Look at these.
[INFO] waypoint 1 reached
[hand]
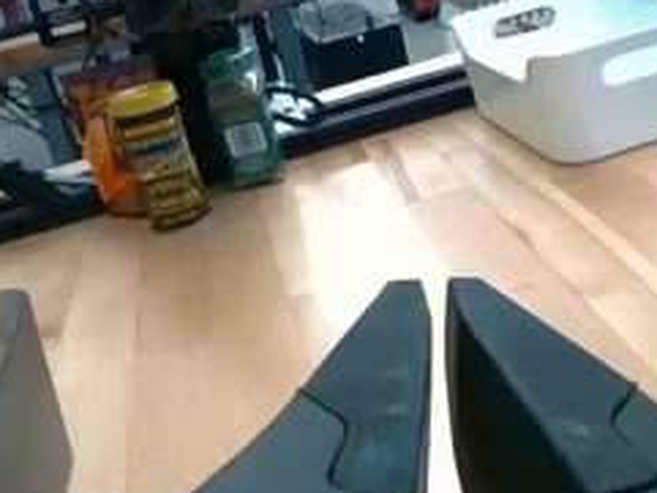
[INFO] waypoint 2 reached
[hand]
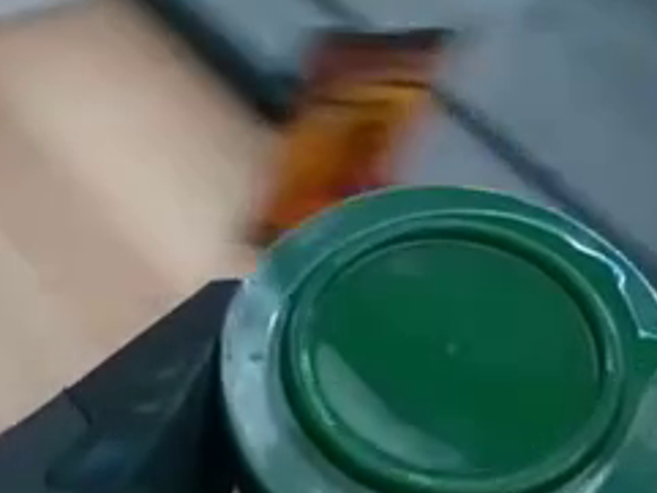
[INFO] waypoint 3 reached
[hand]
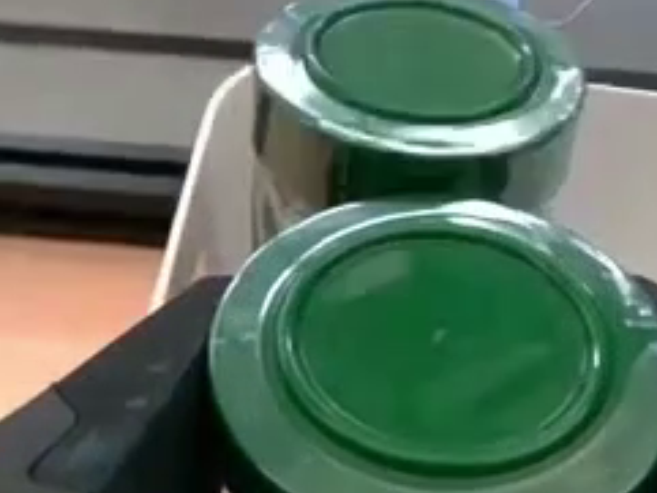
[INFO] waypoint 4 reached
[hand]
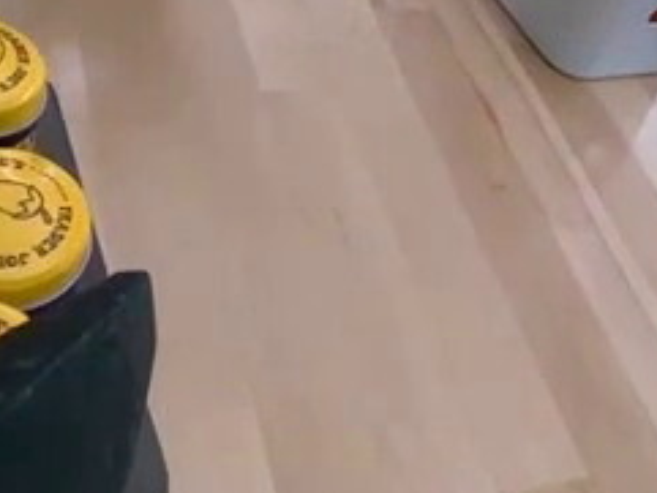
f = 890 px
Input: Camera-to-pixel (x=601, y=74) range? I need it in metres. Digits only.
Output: 0.596
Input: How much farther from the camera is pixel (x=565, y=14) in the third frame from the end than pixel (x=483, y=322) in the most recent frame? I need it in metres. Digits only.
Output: 2.056
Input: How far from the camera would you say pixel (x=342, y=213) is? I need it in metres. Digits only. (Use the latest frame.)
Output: 0.444
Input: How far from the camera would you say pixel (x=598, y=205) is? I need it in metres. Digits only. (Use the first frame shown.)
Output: 0.536
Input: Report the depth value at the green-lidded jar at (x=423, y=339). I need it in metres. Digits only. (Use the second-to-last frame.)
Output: 0.086
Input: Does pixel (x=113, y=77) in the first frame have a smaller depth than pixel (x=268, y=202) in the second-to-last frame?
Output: no
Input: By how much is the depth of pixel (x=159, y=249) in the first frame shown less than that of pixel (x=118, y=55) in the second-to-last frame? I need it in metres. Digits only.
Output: 1.045
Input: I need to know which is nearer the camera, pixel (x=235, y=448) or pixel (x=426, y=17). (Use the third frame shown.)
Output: pixel (x=235, y=448)
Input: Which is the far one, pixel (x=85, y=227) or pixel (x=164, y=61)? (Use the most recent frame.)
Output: pixel (x=164, y=61)
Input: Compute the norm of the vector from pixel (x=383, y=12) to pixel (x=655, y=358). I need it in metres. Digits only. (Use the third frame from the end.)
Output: 2.209
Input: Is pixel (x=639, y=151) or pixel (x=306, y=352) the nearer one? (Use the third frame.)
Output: pixel (x=306, y=352)
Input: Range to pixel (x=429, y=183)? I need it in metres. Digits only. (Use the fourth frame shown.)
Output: 0.478
